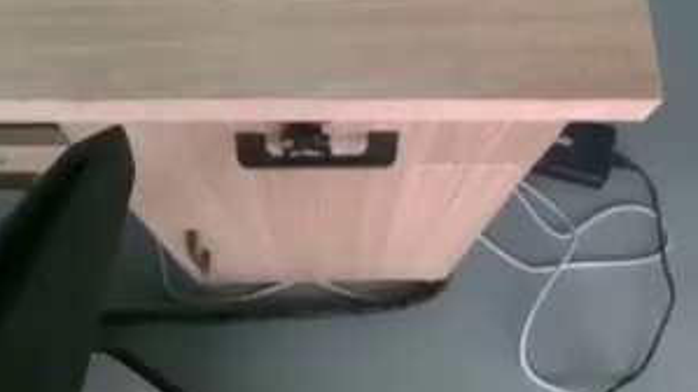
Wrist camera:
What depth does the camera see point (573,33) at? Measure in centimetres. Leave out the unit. 43.8
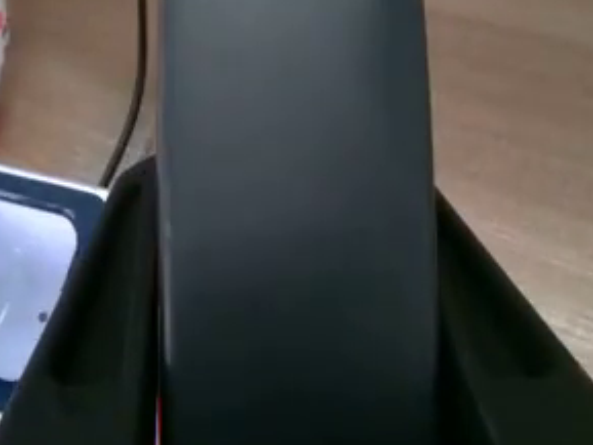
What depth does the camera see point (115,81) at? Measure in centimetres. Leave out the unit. 35.1
